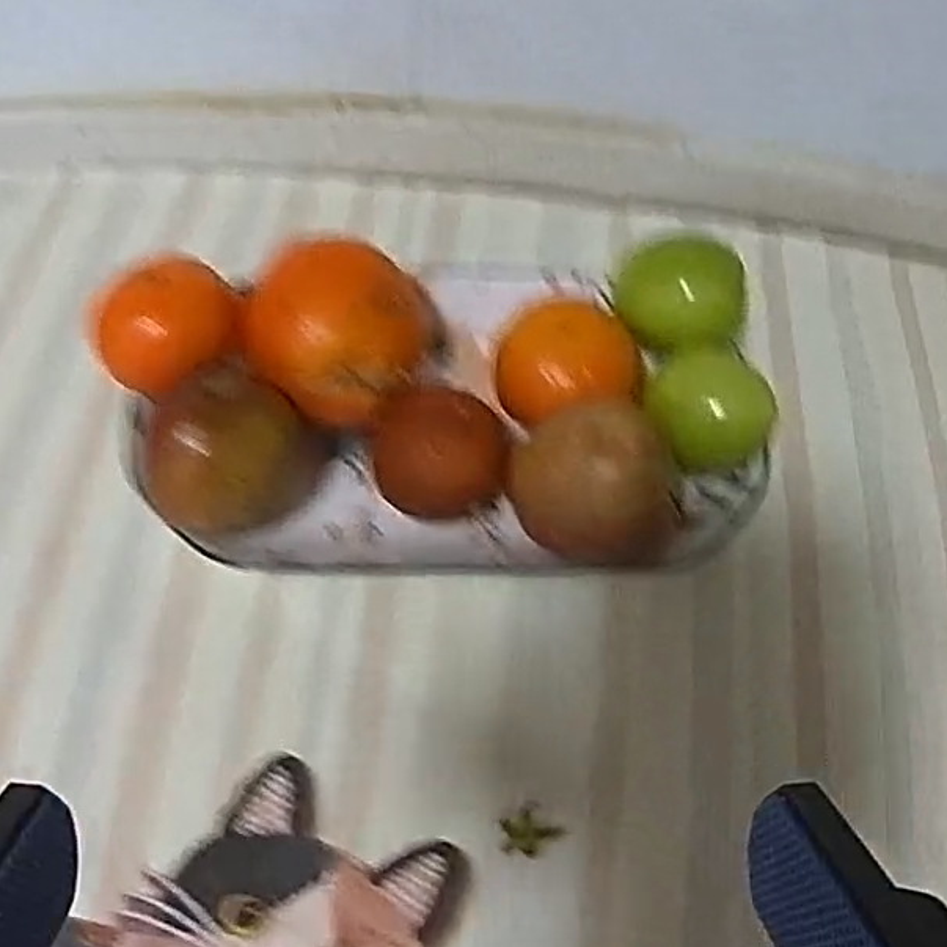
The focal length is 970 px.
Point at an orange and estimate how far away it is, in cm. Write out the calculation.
Pixel: (561, 357)
Edge pixels: (495, 374), (632, 338)
Size in the image = sqrt((632 - 495)^2 + (374 - 338)^2) = 142 px
Physical size: about 6.0 cm
Depth = focal length * physical size / size in the image = 970 * 6.0 / 142 = 41.0 cm
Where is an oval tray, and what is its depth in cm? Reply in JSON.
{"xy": [343, 533], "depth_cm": 39.7}
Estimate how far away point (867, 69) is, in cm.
41.9
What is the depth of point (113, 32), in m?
0.459
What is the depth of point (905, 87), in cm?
42.1
